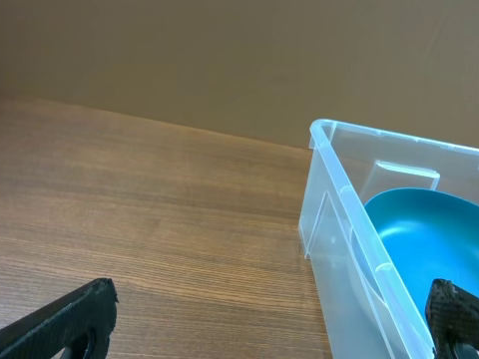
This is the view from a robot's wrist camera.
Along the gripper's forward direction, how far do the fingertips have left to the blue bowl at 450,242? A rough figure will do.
23 centimeters along the approach axis.
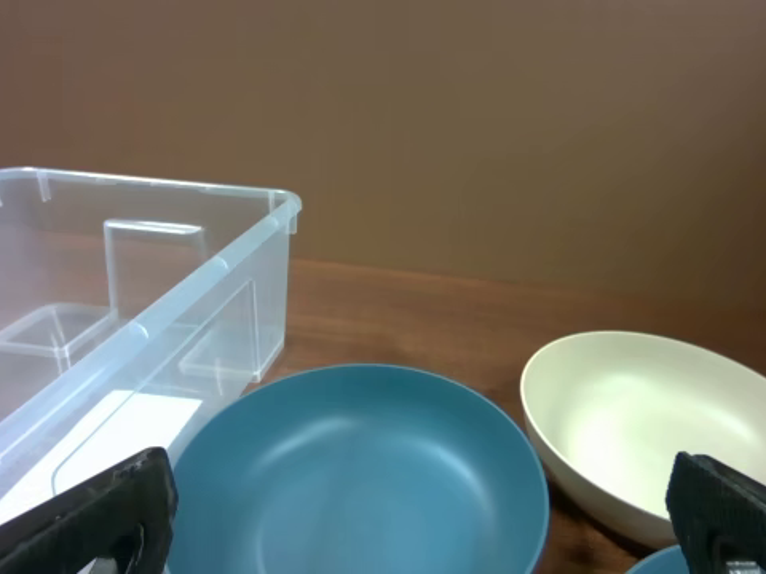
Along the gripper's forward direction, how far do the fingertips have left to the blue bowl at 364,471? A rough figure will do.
18 centimeters along the approach axis.
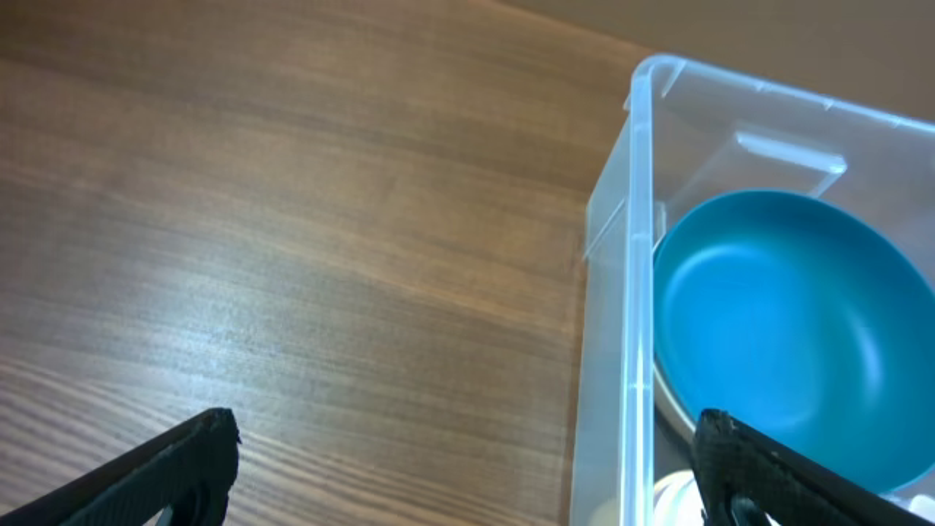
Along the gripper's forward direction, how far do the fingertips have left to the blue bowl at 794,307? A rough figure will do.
23 centimeters along the approach axis.
